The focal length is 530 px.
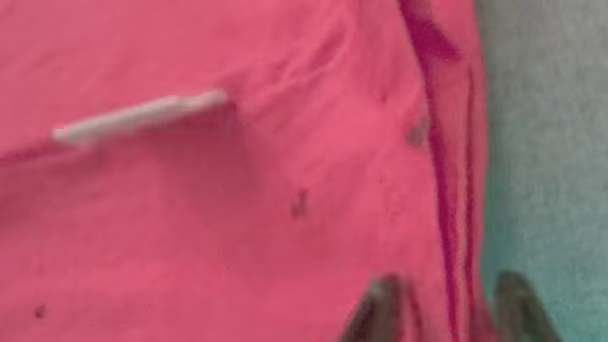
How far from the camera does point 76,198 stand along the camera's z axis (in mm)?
152

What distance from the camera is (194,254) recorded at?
0.133 metres

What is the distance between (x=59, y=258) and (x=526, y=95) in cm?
12.3

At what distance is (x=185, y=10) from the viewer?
17.2cm

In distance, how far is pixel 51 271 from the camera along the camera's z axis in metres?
0.146

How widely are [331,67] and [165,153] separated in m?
0.047

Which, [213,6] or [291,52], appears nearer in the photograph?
[291,52]

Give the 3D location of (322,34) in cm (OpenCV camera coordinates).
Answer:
(0.5, -3.4, 14.1)

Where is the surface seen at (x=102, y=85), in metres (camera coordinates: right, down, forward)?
(-0.054, -0.023, 0.169)

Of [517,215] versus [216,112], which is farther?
[216,112]

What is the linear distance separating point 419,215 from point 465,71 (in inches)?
1.49

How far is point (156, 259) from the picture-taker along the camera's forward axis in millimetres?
136

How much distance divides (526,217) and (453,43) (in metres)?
0.045

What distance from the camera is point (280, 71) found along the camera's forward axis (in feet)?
0.468

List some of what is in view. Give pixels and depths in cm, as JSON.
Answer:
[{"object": "shirt", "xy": [78, 248], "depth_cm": 14.6}]

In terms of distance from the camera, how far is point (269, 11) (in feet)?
0.512

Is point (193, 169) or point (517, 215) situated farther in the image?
point (193, 169)

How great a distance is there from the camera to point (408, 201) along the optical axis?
110 millimetres
